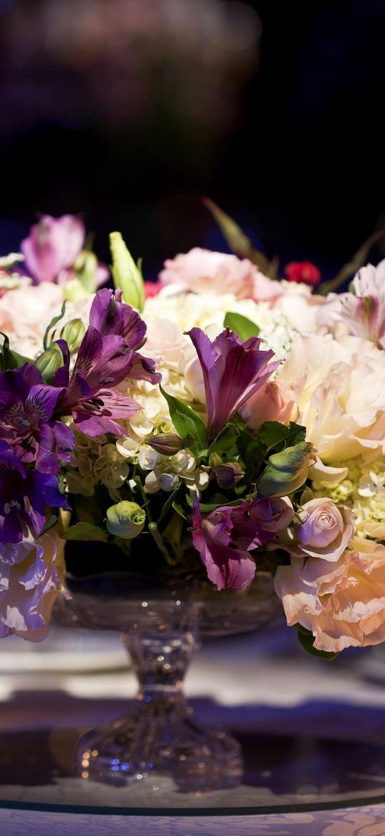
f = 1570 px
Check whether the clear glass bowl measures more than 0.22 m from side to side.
no
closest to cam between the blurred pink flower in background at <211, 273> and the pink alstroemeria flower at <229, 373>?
the pink alstroemeria flower
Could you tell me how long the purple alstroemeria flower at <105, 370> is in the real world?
0.068 m
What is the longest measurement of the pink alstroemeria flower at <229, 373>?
0.052 m
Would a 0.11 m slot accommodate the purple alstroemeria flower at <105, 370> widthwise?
yes
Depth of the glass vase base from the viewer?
0.939 m
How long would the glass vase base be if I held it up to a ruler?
0.100 m
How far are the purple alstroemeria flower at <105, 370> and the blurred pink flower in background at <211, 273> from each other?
0.212 m
